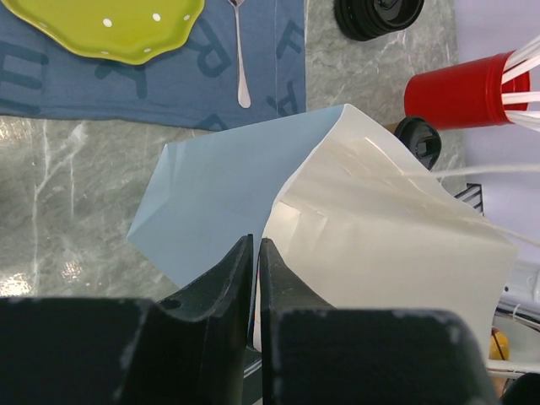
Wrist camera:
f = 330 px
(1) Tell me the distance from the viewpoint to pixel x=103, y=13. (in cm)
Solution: 30.6 cm
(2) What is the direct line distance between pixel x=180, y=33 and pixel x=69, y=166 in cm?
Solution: 17.4 cm
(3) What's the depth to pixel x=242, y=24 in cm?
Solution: 39.2 cm
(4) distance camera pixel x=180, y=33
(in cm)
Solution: 33.9 cm
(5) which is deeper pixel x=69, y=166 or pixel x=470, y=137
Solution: Pixel x=470, y=137
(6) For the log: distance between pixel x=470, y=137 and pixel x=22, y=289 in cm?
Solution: 83.2 cm
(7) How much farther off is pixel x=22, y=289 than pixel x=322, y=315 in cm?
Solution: 26.7 cm
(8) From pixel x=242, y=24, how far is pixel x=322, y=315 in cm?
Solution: 42.6 cm
